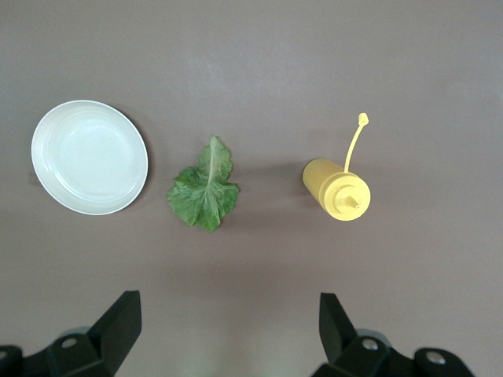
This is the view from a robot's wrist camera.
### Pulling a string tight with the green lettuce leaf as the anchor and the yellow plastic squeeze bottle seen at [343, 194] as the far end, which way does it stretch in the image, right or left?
right

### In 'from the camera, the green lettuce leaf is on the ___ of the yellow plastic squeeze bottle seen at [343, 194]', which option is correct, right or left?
left

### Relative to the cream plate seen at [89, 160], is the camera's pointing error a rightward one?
yes

